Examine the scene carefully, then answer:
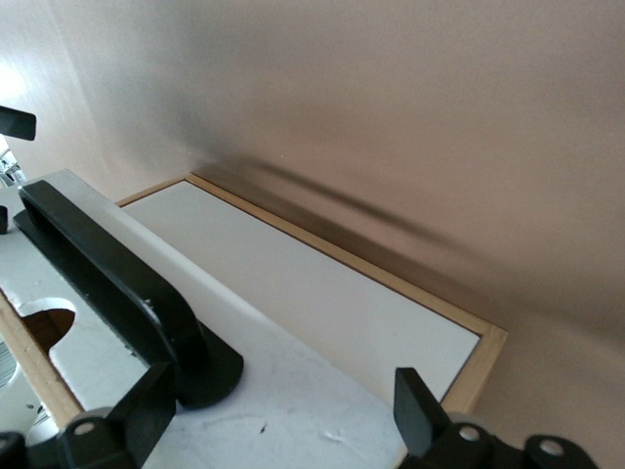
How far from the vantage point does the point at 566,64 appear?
0.482ft

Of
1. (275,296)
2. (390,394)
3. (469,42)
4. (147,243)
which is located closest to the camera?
(469,42)

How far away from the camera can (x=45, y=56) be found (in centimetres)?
54.4

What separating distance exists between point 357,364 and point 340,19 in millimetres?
191

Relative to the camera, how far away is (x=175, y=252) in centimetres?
23.0

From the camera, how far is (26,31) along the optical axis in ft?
1.798

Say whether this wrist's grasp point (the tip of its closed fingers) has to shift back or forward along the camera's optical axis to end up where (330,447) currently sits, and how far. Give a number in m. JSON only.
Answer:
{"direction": "back", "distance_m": 0.022}

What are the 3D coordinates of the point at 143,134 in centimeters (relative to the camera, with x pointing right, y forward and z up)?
(-20.4, 44.7, 12.1)

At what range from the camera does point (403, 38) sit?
0.606 ft

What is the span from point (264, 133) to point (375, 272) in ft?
0.447

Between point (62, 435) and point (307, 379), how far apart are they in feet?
0.299

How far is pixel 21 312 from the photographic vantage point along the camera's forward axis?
209mm

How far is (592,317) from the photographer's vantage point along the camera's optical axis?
0.188 metres

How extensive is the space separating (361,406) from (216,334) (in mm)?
74

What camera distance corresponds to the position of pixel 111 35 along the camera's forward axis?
38.4cm

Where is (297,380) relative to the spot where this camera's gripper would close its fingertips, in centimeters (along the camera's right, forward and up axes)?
(0.3, 0.1, -0.3)

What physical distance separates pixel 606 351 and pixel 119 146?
56.1 centimetres

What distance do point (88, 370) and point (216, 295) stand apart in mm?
68

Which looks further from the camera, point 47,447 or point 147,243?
point 147,243

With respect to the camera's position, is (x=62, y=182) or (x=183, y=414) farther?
(x=62, y=182)

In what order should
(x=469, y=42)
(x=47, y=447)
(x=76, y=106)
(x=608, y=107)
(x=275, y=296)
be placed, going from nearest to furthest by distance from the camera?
(x=47, y=447) → (x=608, y=107) → (x=469, y=42) → (x=275, y=296) → (x=76, y=106)

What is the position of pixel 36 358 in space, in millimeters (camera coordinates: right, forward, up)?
(-155, 209, -68)

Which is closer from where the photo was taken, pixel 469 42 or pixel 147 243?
pixel 469 42

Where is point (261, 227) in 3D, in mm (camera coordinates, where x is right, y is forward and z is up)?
(-46, 328, 8)

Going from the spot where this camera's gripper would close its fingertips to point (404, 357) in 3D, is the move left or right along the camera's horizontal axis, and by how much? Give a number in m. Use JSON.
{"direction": "right", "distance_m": 0.062}

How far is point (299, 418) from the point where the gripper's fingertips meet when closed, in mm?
19

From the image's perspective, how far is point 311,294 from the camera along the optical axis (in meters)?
0.260
